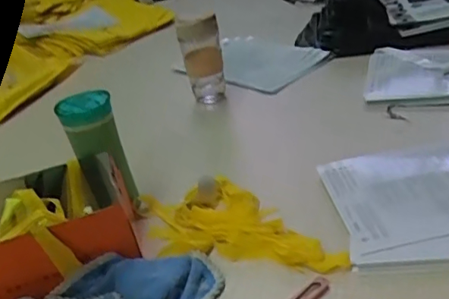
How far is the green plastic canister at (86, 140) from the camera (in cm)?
76.2
